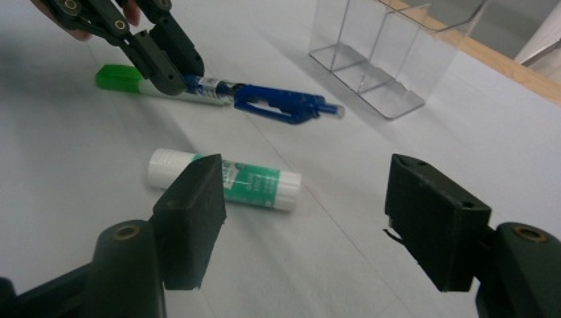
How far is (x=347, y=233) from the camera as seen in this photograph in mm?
187

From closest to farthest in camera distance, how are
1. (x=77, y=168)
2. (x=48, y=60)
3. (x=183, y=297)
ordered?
(x=183, y=297)
(x=77, y=168)
(x=48, y=60)

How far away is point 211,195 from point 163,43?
0.133 m

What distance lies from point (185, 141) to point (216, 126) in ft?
0.091

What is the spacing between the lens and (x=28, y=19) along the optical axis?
30.5 centimetres

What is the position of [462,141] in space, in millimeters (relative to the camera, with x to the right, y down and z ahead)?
(164, -17, 255)

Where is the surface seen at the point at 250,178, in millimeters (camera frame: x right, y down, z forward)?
(-17, 11, 177)

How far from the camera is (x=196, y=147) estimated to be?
8.64 inches

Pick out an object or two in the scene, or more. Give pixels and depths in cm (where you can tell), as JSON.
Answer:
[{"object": "green-capped marker", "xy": [119, 76], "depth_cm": 24.3}, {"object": "glue stick", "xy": [228, 180]}, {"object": "organizer", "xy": [389, 53], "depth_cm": 23.2}]

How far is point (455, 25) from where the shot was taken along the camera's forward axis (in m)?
0.204

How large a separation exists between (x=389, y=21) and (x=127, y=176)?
22.3 cm

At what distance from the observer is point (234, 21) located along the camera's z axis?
13.96 inches

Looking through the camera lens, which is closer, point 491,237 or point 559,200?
point 491,237

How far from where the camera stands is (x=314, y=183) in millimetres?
209

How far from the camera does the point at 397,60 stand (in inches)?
8.99

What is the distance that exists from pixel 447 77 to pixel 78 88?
371 millimetres

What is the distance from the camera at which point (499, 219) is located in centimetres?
20.6

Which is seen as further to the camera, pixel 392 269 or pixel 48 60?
pixel 48 60
